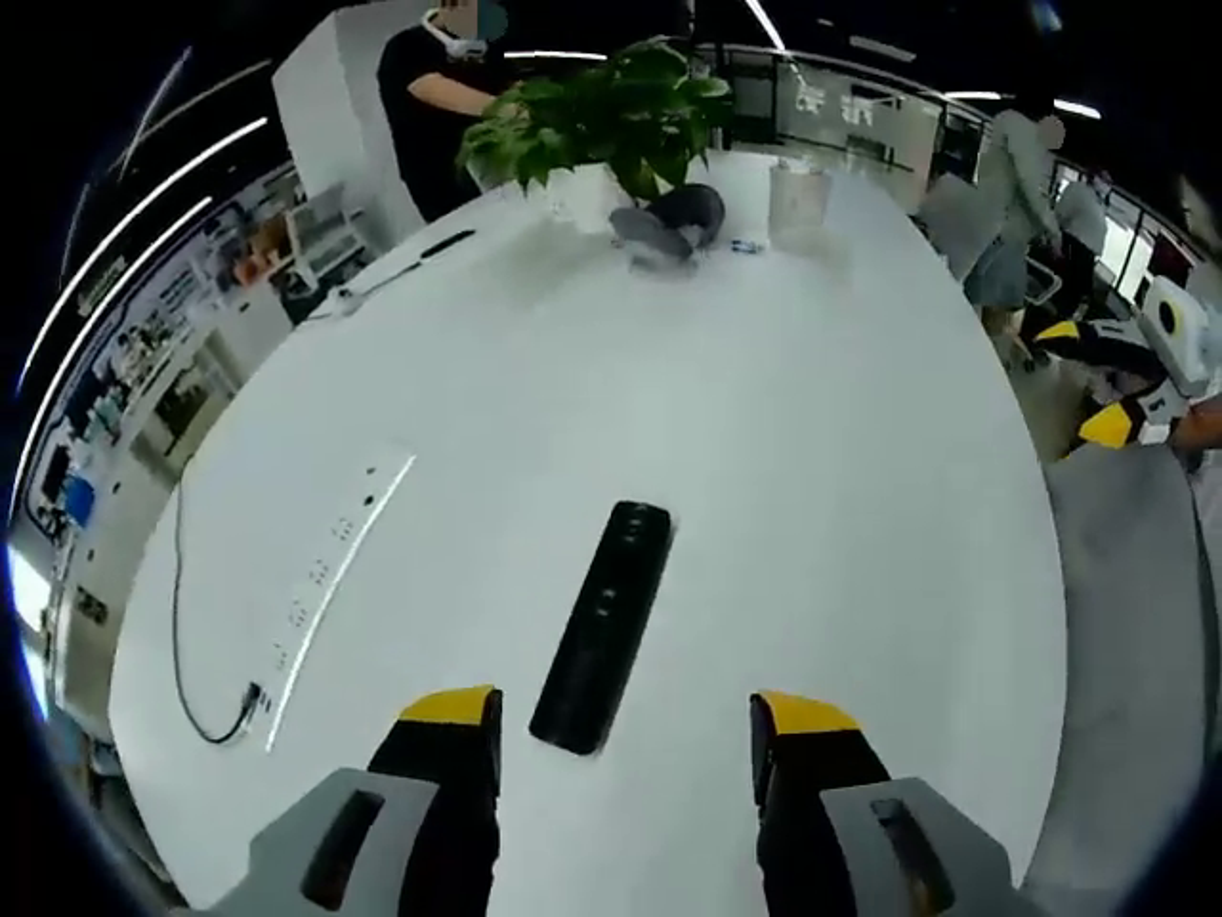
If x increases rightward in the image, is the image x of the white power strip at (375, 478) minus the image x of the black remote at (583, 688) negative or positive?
negative
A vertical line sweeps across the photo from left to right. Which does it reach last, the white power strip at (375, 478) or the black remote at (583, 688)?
the black remote
